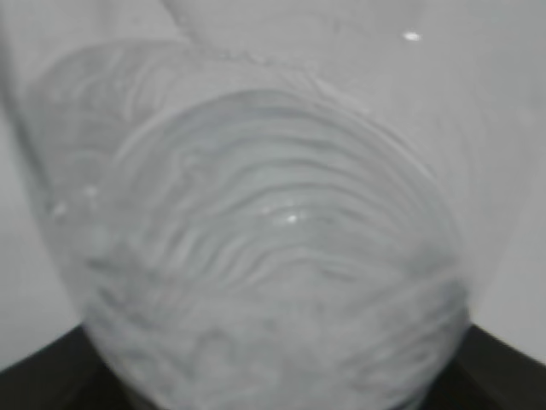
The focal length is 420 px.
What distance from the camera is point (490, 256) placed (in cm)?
35.2

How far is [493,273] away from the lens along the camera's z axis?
365 millimetres

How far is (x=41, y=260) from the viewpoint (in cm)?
28.8

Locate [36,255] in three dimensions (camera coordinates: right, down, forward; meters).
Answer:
(-0.163, 0.045, 0.288)

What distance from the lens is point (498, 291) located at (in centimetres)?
37.3

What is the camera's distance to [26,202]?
312 millimetres

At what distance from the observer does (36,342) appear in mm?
250

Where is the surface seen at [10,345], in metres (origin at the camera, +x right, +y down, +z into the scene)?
(-0.152, 0.089, 0.242)

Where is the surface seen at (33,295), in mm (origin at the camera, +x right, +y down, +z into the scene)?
(-153, 68, 269)

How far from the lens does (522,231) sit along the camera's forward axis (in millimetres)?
353

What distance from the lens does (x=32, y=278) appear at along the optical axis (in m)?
0.28

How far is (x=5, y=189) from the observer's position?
0.31 m
